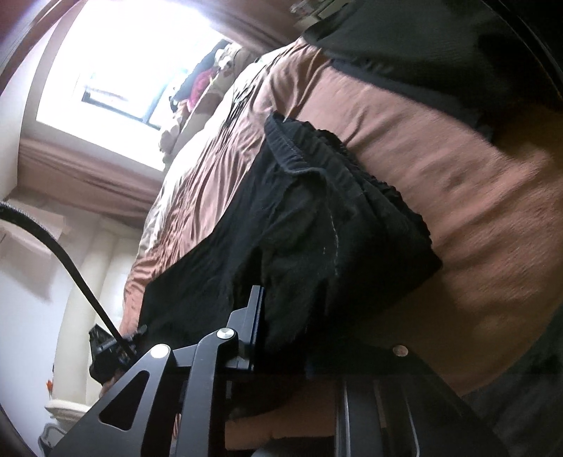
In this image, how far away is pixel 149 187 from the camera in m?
1.584

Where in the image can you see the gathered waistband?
[299,141]

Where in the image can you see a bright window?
(123, 63)

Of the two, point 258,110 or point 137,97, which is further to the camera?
point 137,97

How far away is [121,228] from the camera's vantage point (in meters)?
1.632

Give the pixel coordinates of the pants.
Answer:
(310, 218)

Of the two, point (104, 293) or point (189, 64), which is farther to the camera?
point (189, 64)

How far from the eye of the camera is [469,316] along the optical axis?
7.8 centimetres

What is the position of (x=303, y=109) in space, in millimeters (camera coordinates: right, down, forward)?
(32, -208, 307)

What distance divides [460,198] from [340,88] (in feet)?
0.761

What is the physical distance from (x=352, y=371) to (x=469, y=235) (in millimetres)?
91

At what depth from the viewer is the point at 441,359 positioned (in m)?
0.081

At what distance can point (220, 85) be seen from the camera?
128.6 cm

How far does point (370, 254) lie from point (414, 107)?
0.144 metres

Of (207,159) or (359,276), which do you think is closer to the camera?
(359,276)

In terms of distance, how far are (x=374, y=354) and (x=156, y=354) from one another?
0.255ft

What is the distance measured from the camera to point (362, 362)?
0.065 metres

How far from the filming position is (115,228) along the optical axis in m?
1.597

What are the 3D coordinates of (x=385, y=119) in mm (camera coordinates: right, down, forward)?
(90, -108, 161)

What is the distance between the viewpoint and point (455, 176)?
10.1 cm
